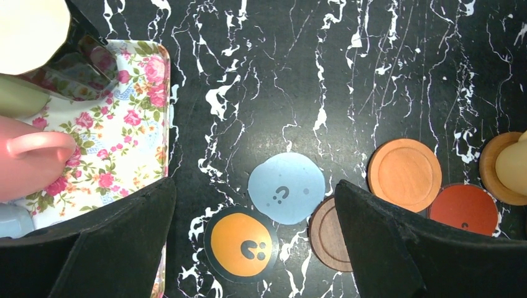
The forward offset of the floral tray located at <115, 124> from the gripper's fingertips along the gripper's pointing direction is 13.8cm.
Compared with the jaws, the red coaster located at <463, 209> is off to the right.
The side offset from the fingertips to the yellow-orange coaster located at <240, 241> works out to 1.8cm left.
The remaining forward travel before the fingers are even with the red coaster located at <463, 209> is 7.1cm.
Measured sideways from the fingers, the position of the light wooden coaster located at <326, 238> is 8.1cm right.
Measured sideways from the fingers, the position of the floral tray located at <115, 124> is 16.1cm left.
